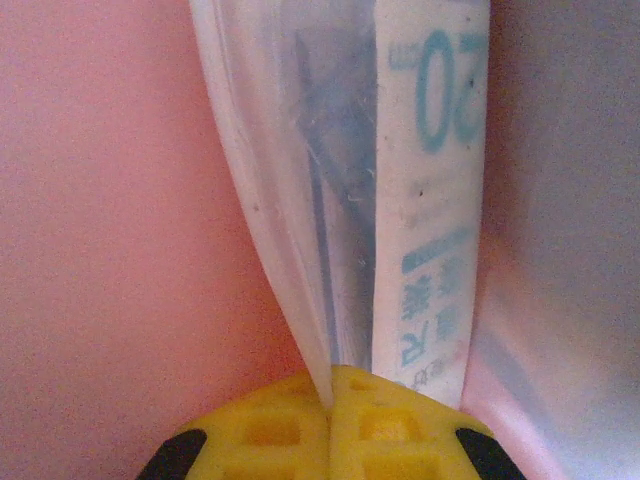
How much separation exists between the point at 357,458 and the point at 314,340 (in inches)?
0.93

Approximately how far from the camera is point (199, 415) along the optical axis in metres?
0.07

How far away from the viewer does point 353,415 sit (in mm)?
68

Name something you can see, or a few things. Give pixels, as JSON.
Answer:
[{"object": "clear plastic packet", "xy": [300, 149]}]

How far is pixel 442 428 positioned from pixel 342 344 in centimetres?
3.0

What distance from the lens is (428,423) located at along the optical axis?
0.07m

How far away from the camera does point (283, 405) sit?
0.07 m

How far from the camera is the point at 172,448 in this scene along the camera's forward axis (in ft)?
0.20

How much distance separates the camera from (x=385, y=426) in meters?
0.07

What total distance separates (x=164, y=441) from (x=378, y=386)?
40 millimetres

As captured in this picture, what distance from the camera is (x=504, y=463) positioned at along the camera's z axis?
55 millimetres

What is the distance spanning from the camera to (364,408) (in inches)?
2.78

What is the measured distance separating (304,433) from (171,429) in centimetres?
2.3

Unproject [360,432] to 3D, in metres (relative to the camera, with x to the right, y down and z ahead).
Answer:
(0.007, 0.034, 0.070)

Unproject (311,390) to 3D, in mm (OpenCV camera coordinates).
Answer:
(-2, 29, 78)
